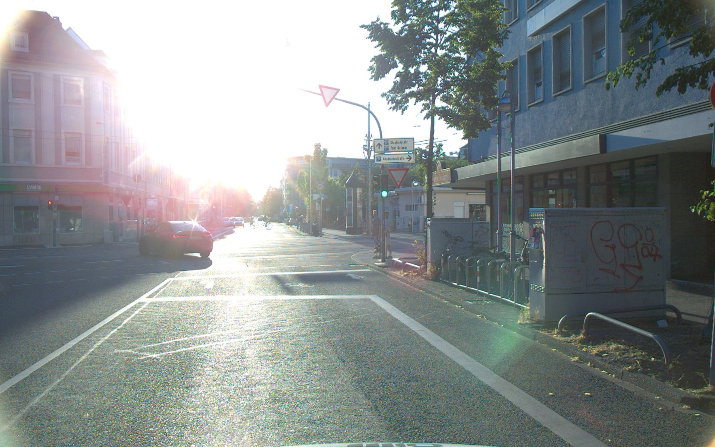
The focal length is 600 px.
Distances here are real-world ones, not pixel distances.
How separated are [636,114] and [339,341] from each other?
10445 mm

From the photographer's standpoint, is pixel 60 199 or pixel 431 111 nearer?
pixel 431 111

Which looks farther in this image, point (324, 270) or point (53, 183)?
point (53, 183)

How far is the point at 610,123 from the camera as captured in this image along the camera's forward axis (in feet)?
51.5

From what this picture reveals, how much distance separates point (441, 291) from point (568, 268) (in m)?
4.15

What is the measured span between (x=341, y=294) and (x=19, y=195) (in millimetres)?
32884

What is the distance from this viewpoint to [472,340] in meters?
7.94

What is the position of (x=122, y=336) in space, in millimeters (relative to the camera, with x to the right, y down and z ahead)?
(-3235, 1495, 8085)

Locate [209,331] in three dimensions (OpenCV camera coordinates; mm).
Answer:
(-2151, 1481, 8374)

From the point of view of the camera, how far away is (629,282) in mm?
9030

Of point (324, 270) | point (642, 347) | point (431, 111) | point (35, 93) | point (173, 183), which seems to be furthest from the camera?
point (173, 183)

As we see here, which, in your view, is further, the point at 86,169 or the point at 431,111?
the point at 86,169

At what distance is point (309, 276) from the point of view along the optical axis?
1666 cm

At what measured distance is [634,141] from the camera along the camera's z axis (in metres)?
12.3

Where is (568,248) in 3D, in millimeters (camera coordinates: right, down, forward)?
(3017, 400, 8864)

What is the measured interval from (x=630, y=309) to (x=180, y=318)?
22.0 feet

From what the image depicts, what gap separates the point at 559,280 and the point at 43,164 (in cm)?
3816

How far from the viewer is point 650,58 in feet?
22.5

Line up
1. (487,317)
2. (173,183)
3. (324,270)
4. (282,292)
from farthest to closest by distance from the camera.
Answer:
(173,183)
(324,270)
(282,292)
(487,317)

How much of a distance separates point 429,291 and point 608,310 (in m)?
5.51

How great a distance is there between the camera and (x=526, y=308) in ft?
31.1

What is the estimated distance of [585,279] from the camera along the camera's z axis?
8922mm

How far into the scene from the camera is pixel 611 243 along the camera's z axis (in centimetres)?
900
